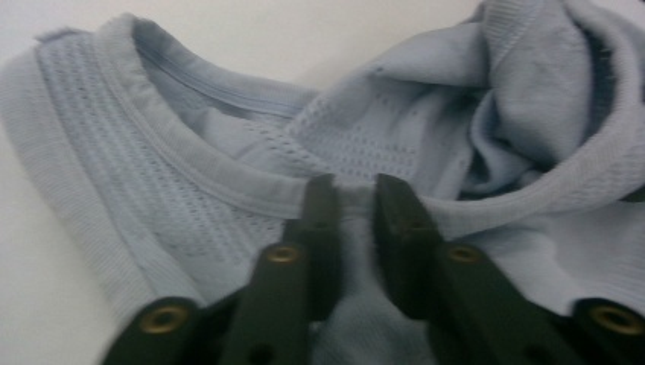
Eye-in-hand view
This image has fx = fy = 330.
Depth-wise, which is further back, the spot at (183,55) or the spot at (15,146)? spot at (183,55)
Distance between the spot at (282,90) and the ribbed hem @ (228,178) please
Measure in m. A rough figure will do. 0.06
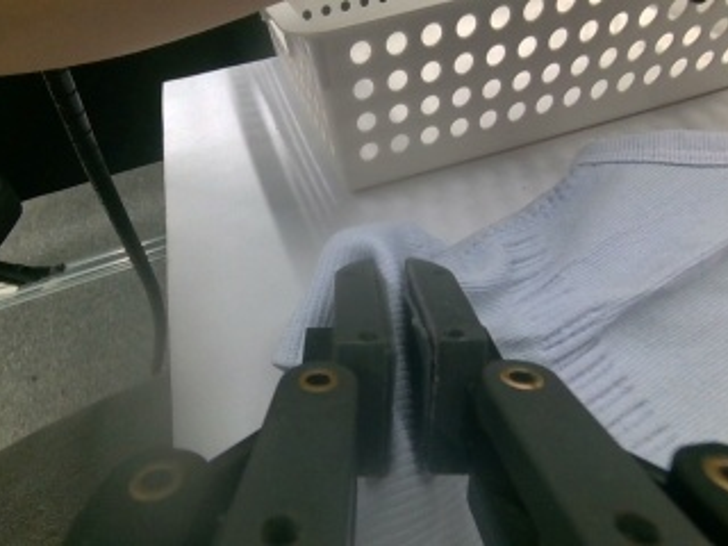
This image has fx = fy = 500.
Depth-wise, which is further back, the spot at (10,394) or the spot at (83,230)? spot at (83,230)
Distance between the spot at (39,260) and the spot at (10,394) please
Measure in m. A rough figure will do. 0.47
